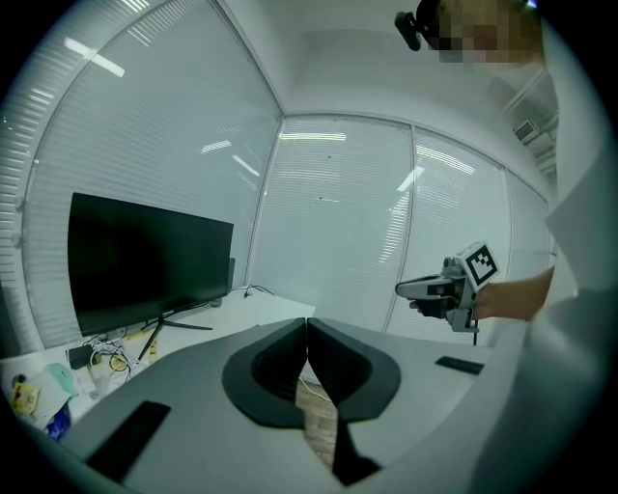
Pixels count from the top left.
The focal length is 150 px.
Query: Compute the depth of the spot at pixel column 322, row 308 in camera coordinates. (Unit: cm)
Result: 100.6 centimeters
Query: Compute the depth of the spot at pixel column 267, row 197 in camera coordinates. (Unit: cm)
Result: 111.2 centimeters
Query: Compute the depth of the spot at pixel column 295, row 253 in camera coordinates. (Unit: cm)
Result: 105.4 centimeters
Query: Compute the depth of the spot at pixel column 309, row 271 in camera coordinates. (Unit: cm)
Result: 103.0 centimeters
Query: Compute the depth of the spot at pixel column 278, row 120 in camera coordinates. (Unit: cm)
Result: 104.3 centimeters
